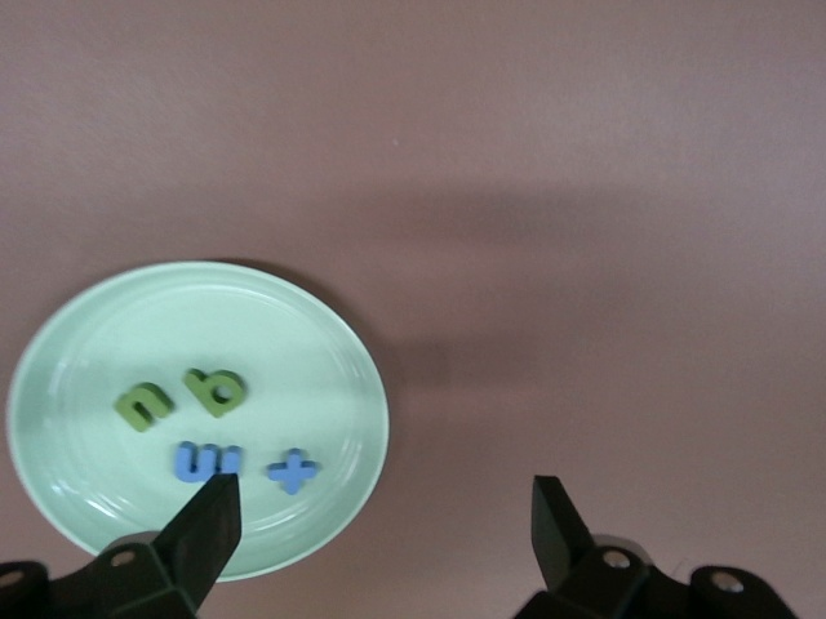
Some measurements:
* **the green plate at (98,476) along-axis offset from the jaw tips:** 12.4 centimetres
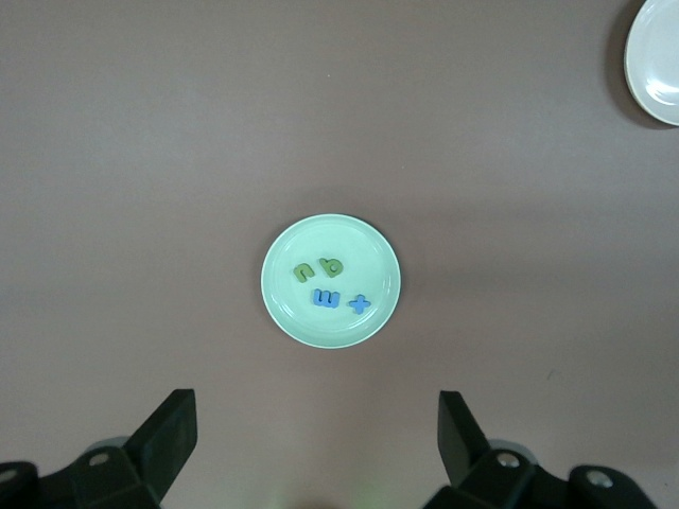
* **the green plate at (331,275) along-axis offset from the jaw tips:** 44.6 centimetres
